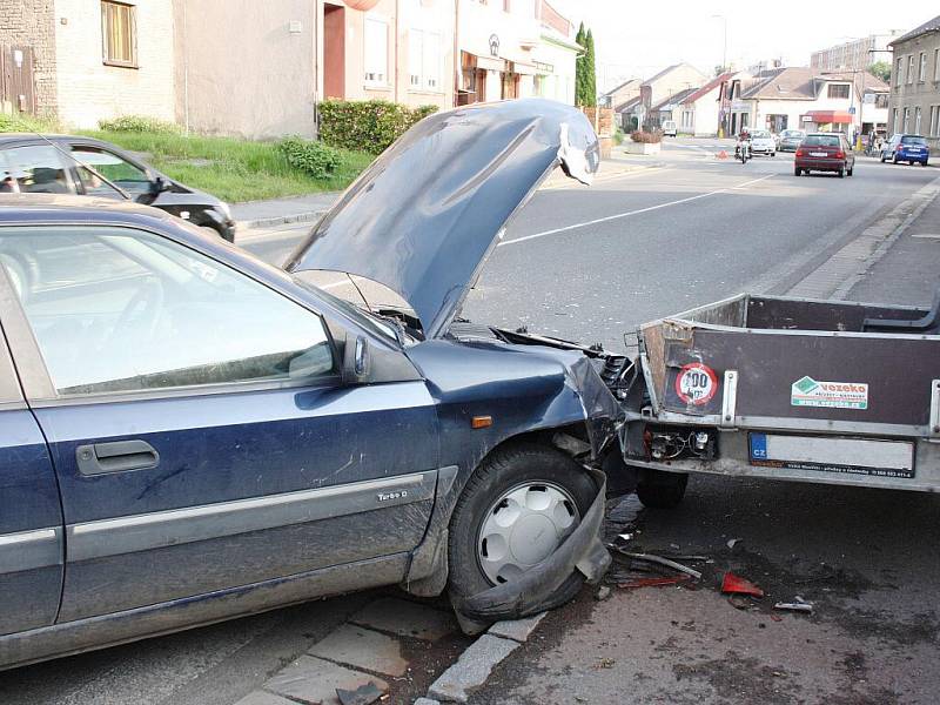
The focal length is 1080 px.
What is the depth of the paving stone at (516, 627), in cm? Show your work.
Opposite edges: (487, 631), (542, 619)
Physical size: about 20.7 cm
Size in pixels = sqrt((542 - 487)^2 + (631 - 619)^2) = 56 px
Depth = focal length * physical size / size in pixels = 1080 * 20.7 / 56 = 399.2 cm
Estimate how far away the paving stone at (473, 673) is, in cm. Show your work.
Opposite edges: (501, 637), (440, 701)
Physical size: about 30.1 cm
Size in pixels = sqrt((501 - 440)^2 + (701 - 637)^2) = 88 px
Depth = focal length * physical size / size in pixels = 1080 * 30.1 / 88 = 369.4 cm
